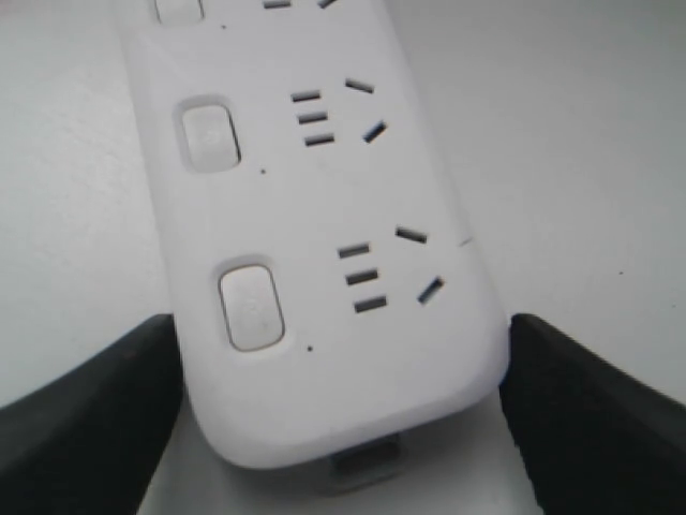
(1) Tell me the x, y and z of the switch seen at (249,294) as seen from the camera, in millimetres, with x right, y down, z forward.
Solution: -17, 11, 100
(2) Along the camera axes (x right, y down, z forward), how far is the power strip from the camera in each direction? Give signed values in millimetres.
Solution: 0, 17, 99
